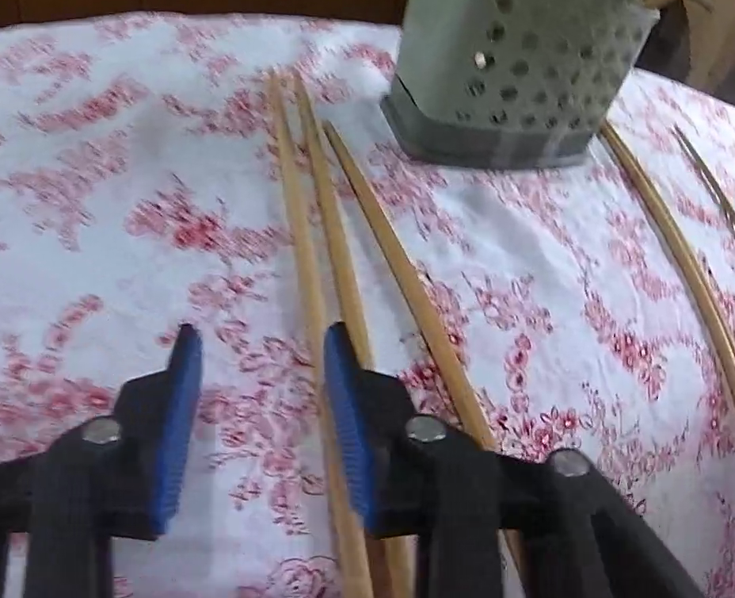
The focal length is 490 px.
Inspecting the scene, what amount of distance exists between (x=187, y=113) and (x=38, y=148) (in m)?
0.079

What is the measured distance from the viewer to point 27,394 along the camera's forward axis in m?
0.126

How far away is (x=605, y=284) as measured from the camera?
21.6 centimetres

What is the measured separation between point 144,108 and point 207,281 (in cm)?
11.6

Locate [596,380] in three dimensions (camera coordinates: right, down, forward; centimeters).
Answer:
(9.6, 3.6, 18.4)

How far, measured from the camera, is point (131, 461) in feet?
0.235

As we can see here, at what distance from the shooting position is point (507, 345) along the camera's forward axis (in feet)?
0.605

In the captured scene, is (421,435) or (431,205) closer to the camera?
(421,435)

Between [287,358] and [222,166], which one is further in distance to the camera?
[222,166]

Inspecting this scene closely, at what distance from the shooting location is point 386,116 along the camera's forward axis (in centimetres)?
25.1

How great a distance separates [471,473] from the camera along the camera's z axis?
7.7cm

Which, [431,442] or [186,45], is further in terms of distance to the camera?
[186,45]

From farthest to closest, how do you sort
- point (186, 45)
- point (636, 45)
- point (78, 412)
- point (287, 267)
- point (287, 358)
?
point (186, 45) > point (636, 45) > point (287, 267) > point (287, 358) > point (78, 412)

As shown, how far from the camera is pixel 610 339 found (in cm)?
19.8

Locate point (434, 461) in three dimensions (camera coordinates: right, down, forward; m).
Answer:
(0.012, 0.028, 0.080)

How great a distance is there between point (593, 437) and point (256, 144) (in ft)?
0.642

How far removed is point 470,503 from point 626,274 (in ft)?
0.649

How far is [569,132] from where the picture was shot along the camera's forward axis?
24.3 cm

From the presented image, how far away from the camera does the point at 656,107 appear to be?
373 mm

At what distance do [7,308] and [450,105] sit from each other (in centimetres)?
20.6

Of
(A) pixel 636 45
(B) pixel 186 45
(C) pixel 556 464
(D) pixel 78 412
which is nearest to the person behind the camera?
(C) pixel 556 464

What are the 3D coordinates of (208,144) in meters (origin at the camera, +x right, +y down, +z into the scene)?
(-0.073, -0.072, 0.210)

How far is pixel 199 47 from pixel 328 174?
0.456 ft
